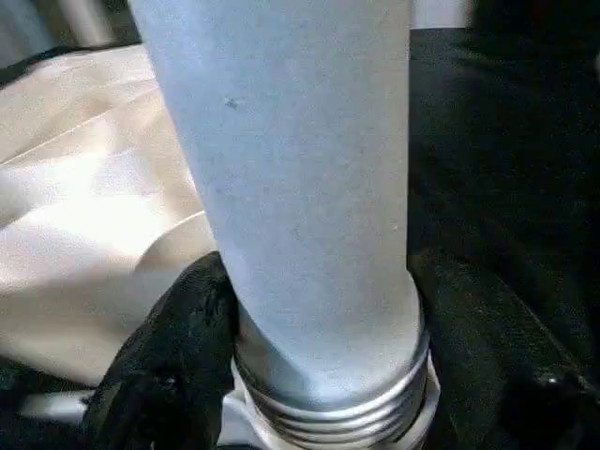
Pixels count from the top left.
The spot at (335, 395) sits 7.4 cm from the camera.
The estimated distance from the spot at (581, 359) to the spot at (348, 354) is 17.2 cm.
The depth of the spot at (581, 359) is 18.0 cm.
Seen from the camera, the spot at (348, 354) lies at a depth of 7.1 cm.
